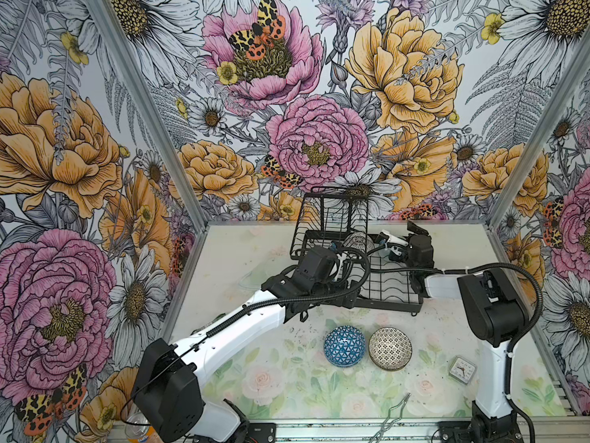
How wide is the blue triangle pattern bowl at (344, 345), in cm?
11.9
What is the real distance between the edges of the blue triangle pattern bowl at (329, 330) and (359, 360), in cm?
11.6
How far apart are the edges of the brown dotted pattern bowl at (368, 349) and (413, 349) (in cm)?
12.2
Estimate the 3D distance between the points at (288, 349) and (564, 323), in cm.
81.6
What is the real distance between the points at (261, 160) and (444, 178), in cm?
66.1
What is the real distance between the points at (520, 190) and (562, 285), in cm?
38.1
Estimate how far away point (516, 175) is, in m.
1.083
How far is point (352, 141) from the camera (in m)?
1.010
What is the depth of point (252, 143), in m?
1.010
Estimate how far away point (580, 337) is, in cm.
84.0
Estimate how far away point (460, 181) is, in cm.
113.9
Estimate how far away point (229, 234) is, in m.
1.211
